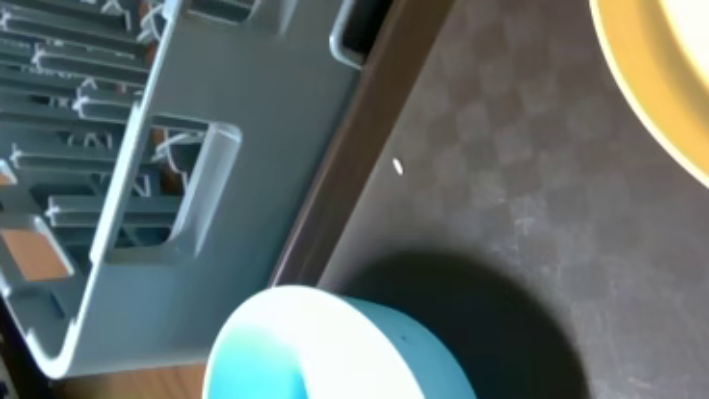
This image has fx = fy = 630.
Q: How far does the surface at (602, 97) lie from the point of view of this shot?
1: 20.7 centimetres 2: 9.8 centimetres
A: 1: 20.7 centimetres
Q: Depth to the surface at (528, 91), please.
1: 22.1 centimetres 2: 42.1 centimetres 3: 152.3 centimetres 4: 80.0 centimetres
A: 1: 22.1 centimetres
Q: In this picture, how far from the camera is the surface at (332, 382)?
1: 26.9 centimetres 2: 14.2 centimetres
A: 1: 26.9 centimetres
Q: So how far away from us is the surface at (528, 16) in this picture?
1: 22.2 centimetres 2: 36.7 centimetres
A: 1: 22.2 centimetres
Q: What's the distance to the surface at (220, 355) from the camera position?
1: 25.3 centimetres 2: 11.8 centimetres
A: 1: 25.3 centimetres
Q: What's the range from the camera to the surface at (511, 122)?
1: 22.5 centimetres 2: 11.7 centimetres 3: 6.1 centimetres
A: 1: 22.5 centimetres
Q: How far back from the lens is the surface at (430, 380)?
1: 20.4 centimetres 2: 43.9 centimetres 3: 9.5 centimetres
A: 1: 20.4 centimetres
